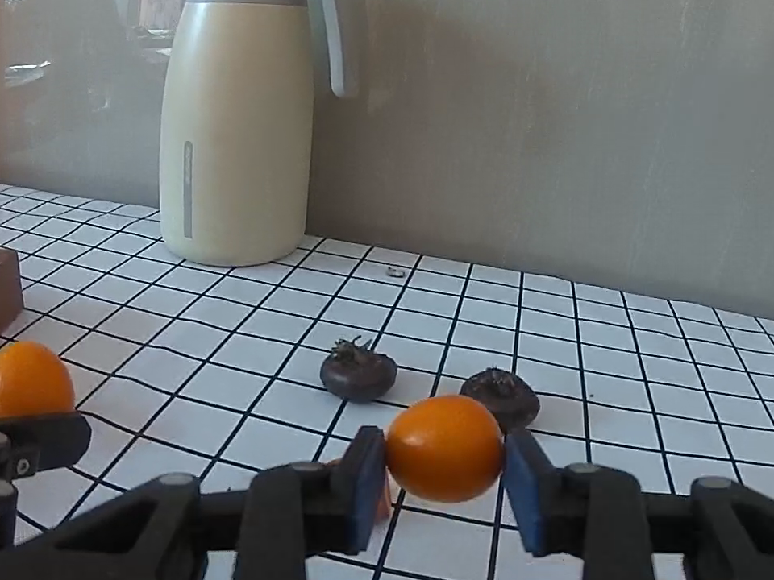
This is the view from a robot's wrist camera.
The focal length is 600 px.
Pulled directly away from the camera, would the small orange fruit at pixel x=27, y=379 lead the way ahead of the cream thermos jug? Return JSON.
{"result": "no"}
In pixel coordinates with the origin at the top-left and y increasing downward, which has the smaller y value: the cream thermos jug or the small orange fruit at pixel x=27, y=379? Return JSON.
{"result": "the cream thermos jug"}
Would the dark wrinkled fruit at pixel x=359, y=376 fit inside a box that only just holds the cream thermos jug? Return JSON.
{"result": "yes"}
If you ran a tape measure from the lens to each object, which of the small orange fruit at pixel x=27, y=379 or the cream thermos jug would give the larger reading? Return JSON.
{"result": "the cream thermos jug"}
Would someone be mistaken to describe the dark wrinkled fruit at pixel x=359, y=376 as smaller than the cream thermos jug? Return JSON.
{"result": "no"}
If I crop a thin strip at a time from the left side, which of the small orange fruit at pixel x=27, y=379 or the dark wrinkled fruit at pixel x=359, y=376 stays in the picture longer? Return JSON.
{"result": "the dark wrinkled fruit"}
